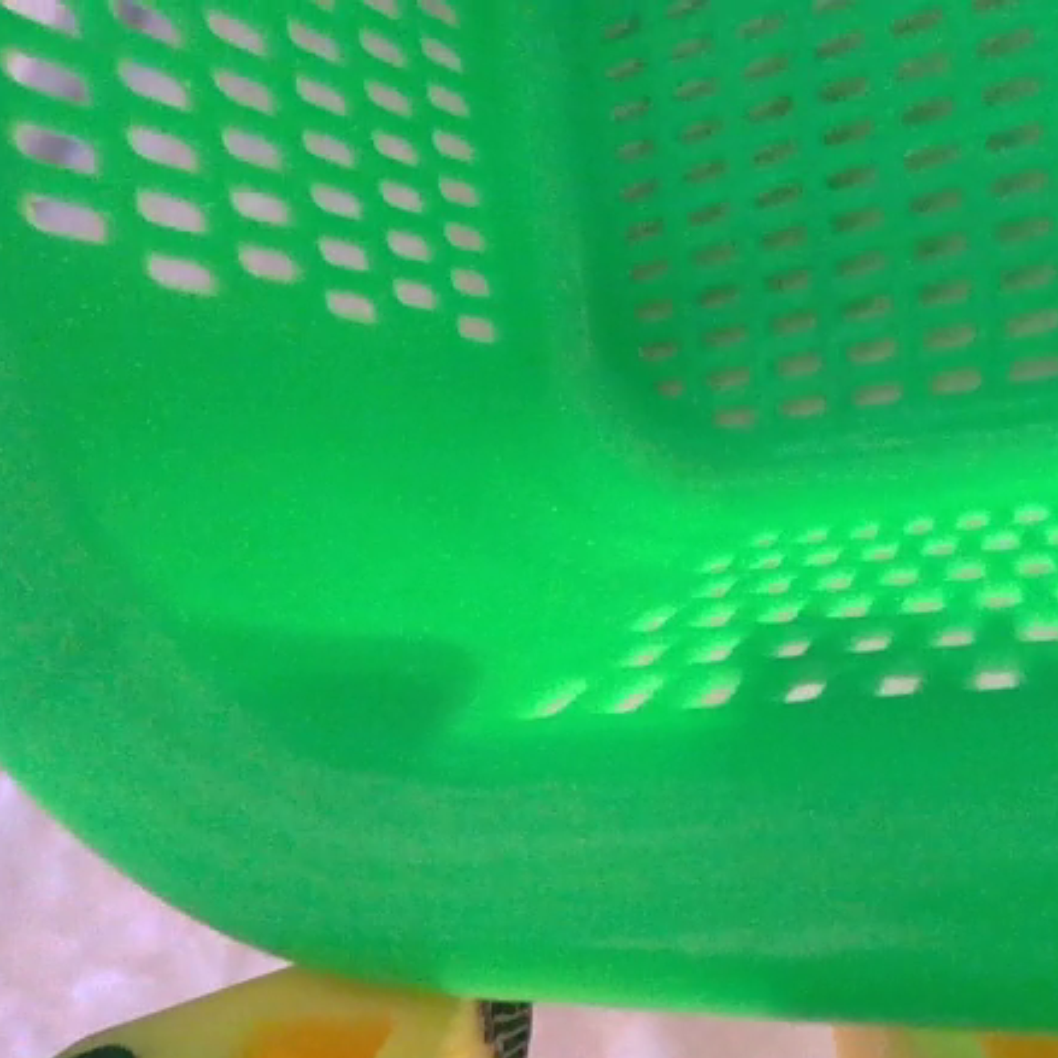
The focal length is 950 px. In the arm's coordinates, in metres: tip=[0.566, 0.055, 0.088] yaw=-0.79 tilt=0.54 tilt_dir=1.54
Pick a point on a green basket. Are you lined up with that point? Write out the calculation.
Green basket: at (685, 504)
Spot straight below the gripper: (839, 771)
Offset right in the picture: about -0.025 m
Offset up in the picture: about 0.044 m
Picture right, in the arm's axes = (cos(yaw), sin(yaw)) = (cos(-0.79), sin(-0.79)) = (0.704, -0.710)
Picture up, in the arm's axes = (-sin(yaw), cos(yaw)) = (0.710, 0.704)
Move = offset right * picture right + offset up * picture up = -0.025 * (0.704, -0.710) + 0.044 * (0.710, 0.704) = (0.014, 0.049) m
New position = tip + move = (0.566, 0.055) + (0.014, 0.049) = (0.580, 0.104) m
Length of the move = sqrt(0.014^2 + 0.049^2) = 0.051 m
Lined up (within 0.02 m)? 0.051 >= 0.02, so no
